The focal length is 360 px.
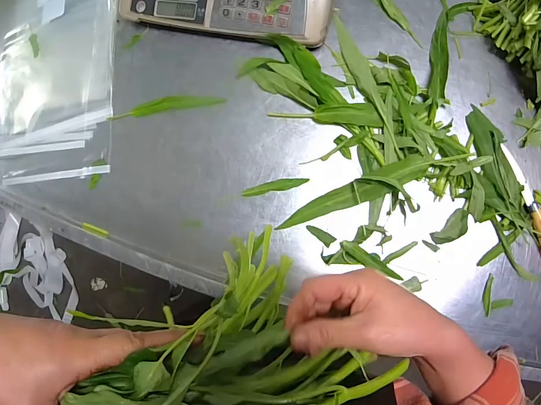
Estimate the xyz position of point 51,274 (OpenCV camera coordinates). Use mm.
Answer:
(-899, 302, 1254)

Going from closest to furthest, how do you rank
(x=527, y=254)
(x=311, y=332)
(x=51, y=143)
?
1. (x=311, y=332)
2. (x=527, y=254)
3. (x=51, y=143)

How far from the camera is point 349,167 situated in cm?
46.1

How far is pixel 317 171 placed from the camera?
46.8cm

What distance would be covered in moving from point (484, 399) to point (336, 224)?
28.9cm

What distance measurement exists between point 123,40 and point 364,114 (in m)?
0.404

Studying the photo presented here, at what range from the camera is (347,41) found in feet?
1.594

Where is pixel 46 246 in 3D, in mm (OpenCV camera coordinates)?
(-939, 189, 1282)

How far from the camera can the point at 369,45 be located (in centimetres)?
48.2

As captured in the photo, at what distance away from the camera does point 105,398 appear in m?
0.156

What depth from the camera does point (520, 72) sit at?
1.474 ft

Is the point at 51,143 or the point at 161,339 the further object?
the point at 51,143

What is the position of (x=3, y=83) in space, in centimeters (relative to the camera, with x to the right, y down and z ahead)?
(-51.2, -24.0, 52.4)

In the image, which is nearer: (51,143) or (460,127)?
(460,127)

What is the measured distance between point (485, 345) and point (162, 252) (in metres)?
0.495

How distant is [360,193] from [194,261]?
24.0cm

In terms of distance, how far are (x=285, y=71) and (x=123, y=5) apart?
0.298 metres

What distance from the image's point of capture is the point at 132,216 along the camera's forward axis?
489 mm

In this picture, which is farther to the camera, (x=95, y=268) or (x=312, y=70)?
(x=95, y=268)

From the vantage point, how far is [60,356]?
150 mm

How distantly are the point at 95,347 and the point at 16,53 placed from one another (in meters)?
0.655

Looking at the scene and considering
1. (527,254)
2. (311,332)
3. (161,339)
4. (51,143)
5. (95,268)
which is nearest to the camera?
(161,339)

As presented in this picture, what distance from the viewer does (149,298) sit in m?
1.185
